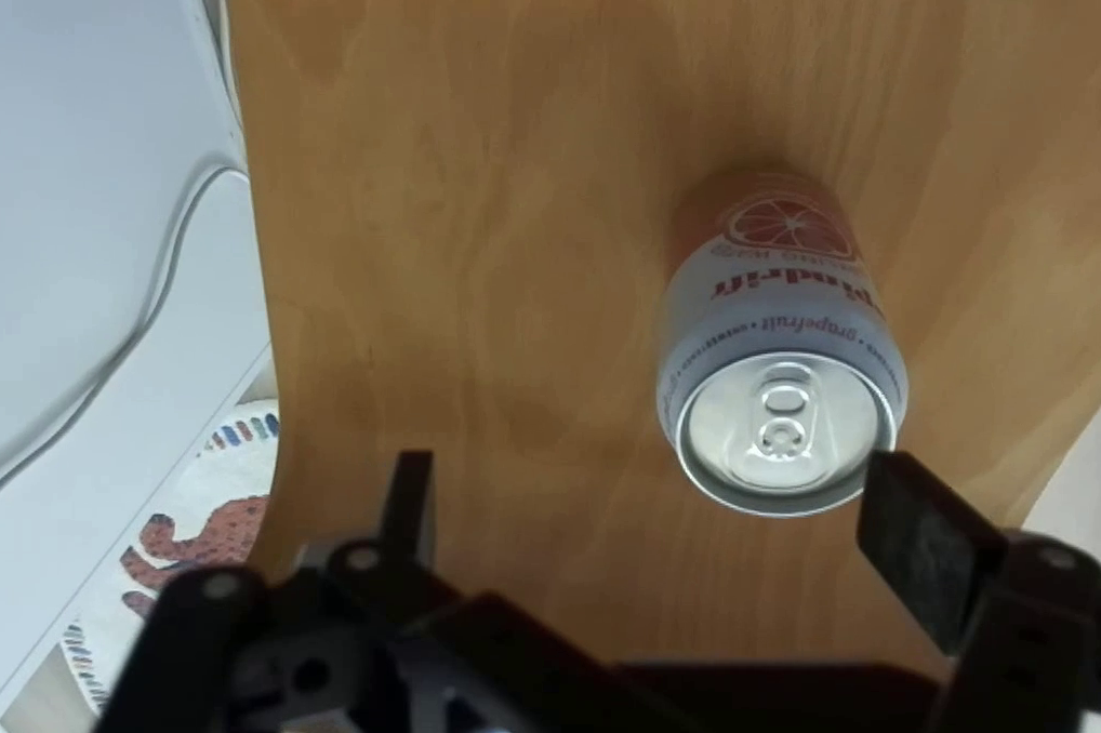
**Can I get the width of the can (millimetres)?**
65

